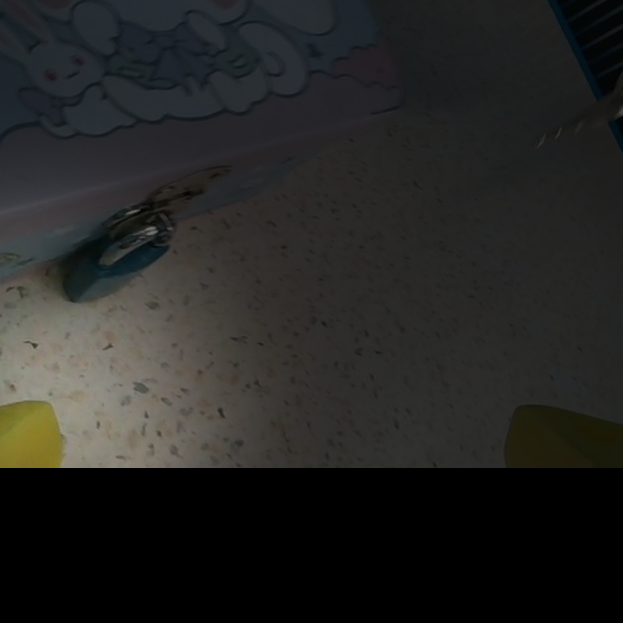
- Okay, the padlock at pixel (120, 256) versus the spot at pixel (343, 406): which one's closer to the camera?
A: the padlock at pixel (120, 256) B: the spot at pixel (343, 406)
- A
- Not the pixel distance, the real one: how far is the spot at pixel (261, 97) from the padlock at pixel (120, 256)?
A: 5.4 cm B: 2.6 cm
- A
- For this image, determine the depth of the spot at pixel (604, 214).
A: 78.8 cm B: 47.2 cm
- B
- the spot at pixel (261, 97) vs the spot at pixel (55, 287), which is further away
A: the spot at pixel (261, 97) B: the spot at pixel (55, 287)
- B
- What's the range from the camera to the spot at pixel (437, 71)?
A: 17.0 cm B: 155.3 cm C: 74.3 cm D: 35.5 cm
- D
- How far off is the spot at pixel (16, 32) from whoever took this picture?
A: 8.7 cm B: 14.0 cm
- A
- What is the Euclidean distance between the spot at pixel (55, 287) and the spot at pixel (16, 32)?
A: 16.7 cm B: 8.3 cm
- B
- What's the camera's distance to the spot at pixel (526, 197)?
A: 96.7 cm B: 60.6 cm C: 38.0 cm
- C
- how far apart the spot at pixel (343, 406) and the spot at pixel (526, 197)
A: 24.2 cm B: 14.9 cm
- A
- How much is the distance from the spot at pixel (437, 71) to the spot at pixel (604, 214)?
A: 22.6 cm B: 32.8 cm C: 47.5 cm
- A
